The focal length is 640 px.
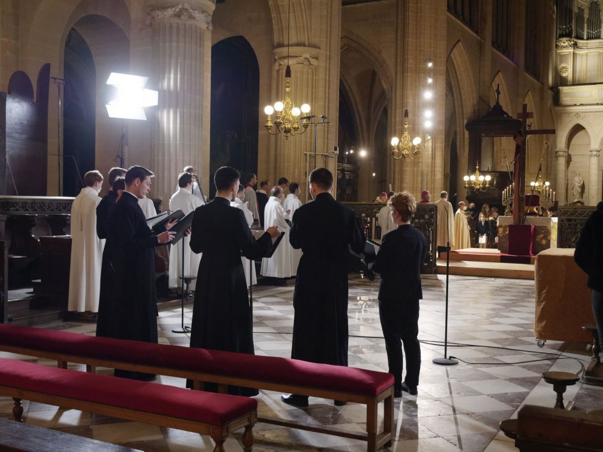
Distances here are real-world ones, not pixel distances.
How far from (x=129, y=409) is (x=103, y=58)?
12253mm

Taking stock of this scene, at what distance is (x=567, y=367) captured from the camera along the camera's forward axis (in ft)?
18.8

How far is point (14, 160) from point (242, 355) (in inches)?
316

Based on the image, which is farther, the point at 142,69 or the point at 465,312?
the point at 142,69

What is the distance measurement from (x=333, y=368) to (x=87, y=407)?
1.32 m

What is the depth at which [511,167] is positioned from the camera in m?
28.0

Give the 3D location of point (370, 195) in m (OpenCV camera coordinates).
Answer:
(3.07, -1.37, 28.47)

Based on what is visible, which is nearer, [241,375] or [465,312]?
[241,375]

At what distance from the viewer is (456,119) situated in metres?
26.9

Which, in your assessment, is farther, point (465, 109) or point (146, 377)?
point (465, 109)

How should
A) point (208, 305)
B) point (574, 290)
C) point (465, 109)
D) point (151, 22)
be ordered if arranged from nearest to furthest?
1. point (208, 305)
2. point (574, 290)
3. point (151, 22)
4. point (465, 109)

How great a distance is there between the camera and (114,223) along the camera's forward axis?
488cm

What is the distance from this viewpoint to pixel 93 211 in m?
7.21

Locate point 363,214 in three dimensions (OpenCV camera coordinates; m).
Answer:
(1.36, -0.26, 14.07)

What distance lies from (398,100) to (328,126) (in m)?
5.38

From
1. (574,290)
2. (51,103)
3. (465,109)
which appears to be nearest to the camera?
(574,290)

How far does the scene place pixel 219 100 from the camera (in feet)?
59.7

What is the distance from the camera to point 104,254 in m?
5.00

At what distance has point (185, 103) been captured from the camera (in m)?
10.2

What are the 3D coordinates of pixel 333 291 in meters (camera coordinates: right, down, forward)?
(0.22, 0.44, 4.37)

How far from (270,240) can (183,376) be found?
3.57 ft

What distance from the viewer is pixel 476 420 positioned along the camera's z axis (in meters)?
4.21

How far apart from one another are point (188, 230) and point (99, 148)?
27.9 ft
